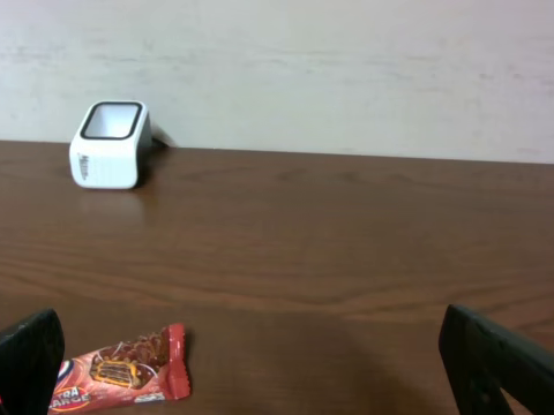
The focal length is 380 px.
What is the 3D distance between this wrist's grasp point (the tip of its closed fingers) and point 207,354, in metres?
0.204

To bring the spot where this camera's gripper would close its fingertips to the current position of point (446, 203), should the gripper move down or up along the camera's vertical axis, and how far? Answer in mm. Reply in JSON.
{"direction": "up", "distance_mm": 40}

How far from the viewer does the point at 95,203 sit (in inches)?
17.73

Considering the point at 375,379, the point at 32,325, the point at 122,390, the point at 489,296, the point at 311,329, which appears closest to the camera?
the point at 32,325

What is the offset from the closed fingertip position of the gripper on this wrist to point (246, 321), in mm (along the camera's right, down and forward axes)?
(-18, 59, 214)

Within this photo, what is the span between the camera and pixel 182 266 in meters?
0.359

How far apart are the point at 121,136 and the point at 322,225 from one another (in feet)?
0.919

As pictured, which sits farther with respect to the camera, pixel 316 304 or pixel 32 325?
pixel 316 304

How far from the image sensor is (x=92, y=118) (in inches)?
19.19

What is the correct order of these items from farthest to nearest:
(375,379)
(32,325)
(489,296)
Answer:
(489,296)
(375,379)
(32,325)

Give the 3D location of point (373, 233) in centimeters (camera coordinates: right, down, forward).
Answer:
(10.5, 2.9, 42.3)

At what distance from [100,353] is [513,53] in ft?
1.972

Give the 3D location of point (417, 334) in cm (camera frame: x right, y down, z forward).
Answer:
(11.1, 10.1, 30.7)

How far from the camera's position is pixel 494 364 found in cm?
7.9

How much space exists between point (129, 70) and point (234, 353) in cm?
45.8

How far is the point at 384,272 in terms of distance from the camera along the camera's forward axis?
0.369 meters

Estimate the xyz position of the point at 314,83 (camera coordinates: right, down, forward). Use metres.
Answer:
(0.054, -0.181, 0.552)

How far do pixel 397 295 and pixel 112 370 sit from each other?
0.241m

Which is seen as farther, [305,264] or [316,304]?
[305,264]

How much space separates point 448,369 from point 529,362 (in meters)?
0.029

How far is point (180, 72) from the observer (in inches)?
21.58

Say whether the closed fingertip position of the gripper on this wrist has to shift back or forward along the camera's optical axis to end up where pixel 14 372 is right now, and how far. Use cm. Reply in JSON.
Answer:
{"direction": "back", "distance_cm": 2.5}

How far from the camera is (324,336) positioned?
0.299 metres

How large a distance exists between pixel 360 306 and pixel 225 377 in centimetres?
13.2

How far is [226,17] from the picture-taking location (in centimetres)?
50.8

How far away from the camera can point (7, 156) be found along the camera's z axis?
0.552 m

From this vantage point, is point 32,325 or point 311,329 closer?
point 32,325
